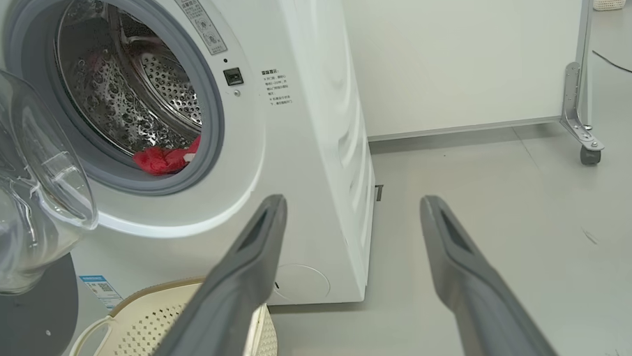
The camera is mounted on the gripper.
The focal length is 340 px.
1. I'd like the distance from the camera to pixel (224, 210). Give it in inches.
About 22.6 inches.
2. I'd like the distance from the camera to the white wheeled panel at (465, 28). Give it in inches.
About 34.6 inches.
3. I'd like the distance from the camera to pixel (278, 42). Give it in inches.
About 16.4 inches.
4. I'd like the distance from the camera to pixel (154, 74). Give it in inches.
About 29.5 inches.
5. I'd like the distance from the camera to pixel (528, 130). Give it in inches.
About 41.7 inches.
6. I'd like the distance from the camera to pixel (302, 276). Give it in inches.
About 23.9 inches.
